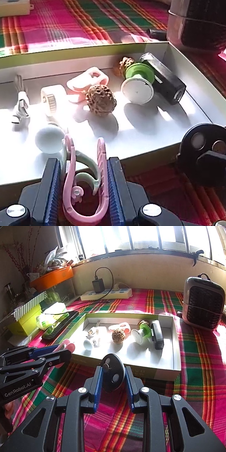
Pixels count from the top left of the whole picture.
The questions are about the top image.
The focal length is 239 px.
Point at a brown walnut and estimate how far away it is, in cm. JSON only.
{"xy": [100, 100], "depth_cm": 21.9}
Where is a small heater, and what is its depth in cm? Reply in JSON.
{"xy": [204, 11], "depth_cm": 29.5}
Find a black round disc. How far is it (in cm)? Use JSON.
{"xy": [206, 146], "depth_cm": 13.7}
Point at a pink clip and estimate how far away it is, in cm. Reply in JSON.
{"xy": [88, 79], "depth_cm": 24.2}
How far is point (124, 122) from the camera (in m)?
0.233
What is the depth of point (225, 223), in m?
0.064
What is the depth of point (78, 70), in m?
0.279
